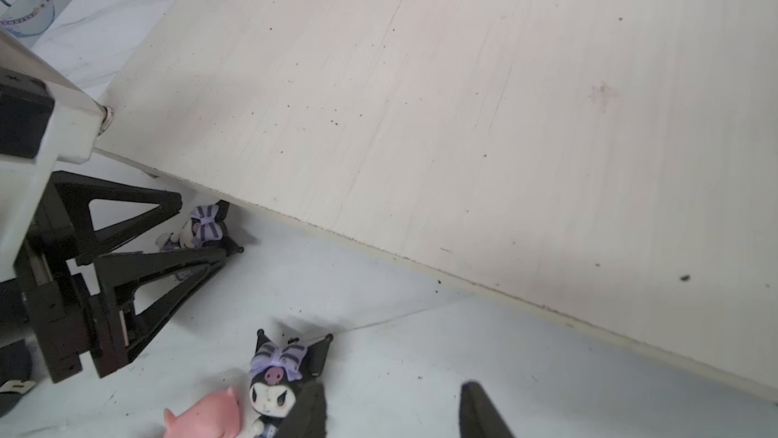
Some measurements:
How far forward is the figurine at (208,425), measured from the fingertips along where the gripper points in centimeters? No need to be exact.

7 centimetres.

Q: lateral offset of the figurine at (208,425) from the end effector's fingertips. [centimeters] No need to be exact.

Left by 10 centimetres.

To point my fingers straight at the figurine at (208,425), up or down in my image?

Down.

